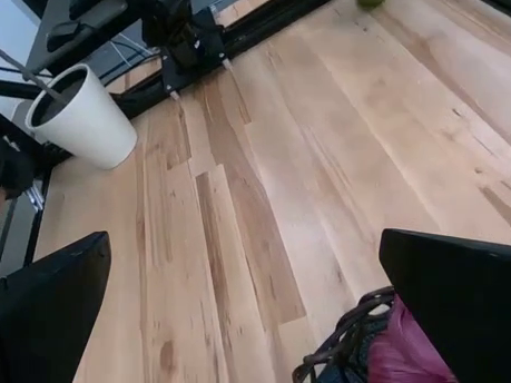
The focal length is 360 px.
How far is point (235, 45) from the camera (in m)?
0.61
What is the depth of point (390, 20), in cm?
48.0
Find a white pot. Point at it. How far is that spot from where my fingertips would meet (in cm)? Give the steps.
Where the fingertips would meet: at (249, 243), depth ≈ 10.9 cm
White pot: at (91, 130), depth ≈ 54.9 cm
Ahead = object depth - fingertip depth = 54.9 - 10.9 = 44.0 cm
Right of the fingertips ≈ -19.9 cm
Down from the fingertips ≈ -9.8 cm
Distance = sqrt(ahead^2 + right^2 + down^2) = sqrt(44.0^2 + (-19.9)^2 + (-9.8)^2) = 49.3 cm
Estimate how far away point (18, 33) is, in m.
3.09
